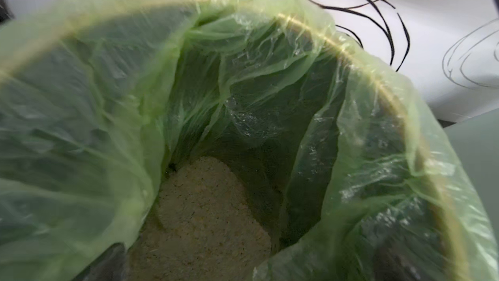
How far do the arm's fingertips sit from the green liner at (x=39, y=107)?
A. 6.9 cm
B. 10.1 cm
B.
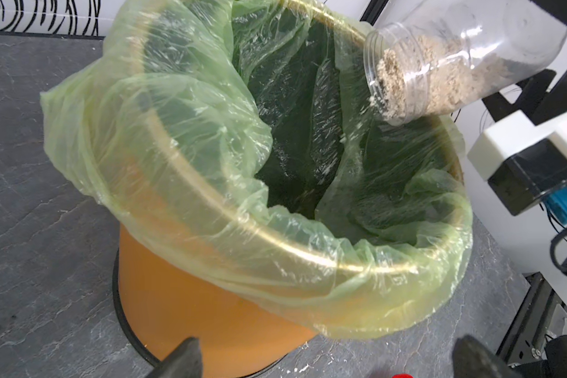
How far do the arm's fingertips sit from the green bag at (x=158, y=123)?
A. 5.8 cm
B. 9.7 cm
B.
